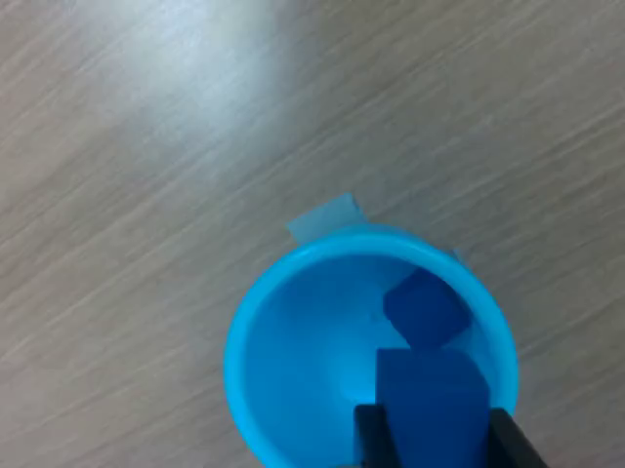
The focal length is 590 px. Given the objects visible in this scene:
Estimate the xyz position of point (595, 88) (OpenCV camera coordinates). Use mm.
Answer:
(117, -61, 248)

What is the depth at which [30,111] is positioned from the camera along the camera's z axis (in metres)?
0.279

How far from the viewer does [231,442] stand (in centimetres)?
29.7

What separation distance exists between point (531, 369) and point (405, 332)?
6.8cm

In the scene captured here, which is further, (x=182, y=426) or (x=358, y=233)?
(x=182, y=426)

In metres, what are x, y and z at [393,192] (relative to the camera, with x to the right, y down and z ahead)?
(0.036, -0.019, 0.266)

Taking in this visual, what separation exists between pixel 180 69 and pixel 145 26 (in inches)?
0.92

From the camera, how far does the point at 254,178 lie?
272 millimetres

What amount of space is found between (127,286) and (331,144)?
120 mm

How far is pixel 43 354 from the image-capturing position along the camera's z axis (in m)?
0.301

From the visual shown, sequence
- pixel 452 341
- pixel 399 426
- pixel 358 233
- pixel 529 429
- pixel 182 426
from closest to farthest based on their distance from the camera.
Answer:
pixel 399 426 < pixel 358 233 < pixel 452 341 < pixel 529 429 < pixel 182 426

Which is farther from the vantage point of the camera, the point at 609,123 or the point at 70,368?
the point at 70,368

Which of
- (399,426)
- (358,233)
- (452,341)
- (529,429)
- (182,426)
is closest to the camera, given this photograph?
(399,426)

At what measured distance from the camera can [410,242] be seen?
19.4 cm

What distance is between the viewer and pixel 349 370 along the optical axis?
0.274 m

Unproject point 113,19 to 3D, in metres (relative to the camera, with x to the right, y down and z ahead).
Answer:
(-0.087, -0.096, 0.267)

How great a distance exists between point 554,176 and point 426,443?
0.154m

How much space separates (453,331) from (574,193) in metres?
0.080

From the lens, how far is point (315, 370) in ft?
0.886

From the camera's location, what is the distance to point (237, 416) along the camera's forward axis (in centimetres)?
21.4

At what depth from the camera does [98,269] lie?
0.950 ft

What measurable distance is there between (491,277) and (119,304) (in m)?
0.176

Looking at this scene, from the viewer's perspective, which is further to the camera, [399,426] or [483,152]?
[483,152]
